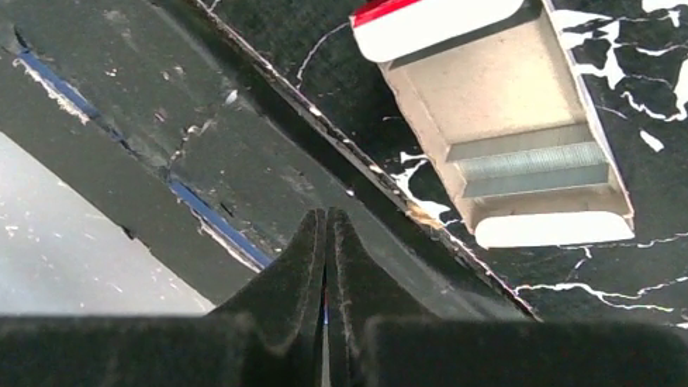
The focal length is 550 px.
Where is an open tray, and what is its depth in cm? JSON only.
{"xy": [445, 17], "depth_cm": 11.0}
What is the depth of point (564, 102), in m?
0.122
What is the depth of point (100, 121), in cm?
20.5
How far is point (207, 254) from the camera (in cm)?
23.4
